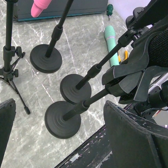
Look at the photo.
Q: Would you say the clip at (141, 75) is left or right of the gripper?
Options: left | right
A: right
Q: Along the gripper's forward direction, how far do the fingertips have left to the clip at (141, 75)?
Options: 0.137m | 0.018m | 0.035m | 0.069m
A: 0.035m
